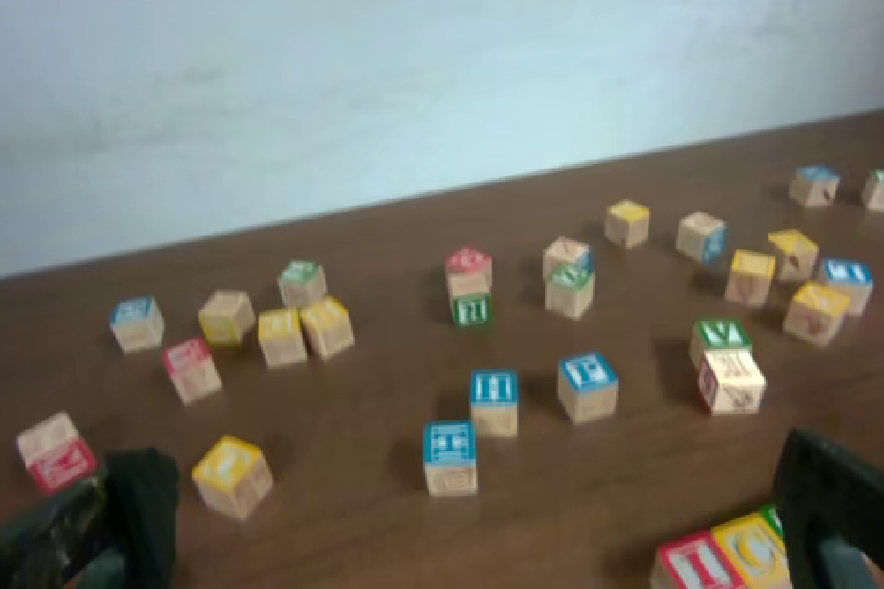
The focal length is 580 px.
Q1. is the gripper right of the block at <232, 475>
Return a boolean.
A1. True

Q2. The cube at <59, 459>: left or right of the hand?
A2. Left.

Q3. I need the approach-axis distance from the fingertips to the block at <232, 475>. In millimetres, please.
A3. 176 millimetres.

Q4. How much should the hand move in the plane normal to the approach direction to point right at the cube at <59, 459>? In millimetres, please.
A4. 255 millimetres left and 195 millimetres down.

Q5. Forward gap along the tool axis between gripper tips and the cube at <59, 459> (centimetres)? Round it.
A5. 20 centimetres.

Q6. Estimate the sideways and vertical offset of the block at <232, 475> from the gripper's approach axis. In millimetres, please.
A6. 131 millimetres left and 181 millimetres down.

